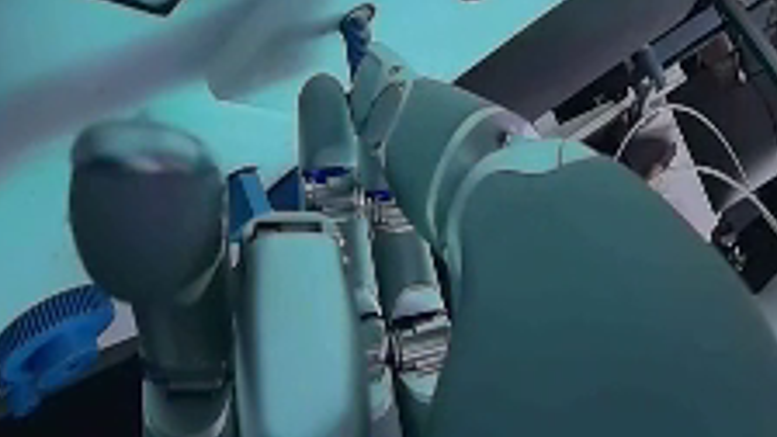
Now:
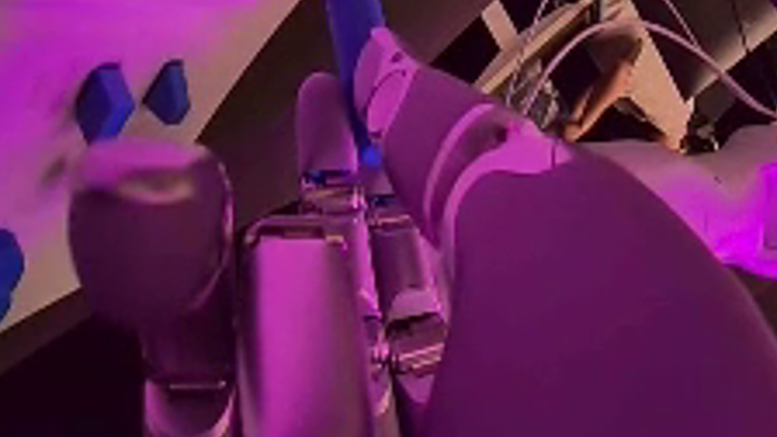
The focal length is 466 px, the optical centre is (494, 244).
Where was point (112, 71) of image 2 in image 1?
[250, 174]
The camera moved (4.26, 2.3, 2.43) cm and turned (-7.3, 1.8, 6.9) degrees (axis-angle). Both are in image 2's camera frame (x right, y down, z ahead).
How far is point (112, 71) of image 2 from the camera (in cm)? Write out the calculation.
In image 1: (250, 174)
Lens distortion: too large to triangulate
Estimated depth: about 14.1 cm
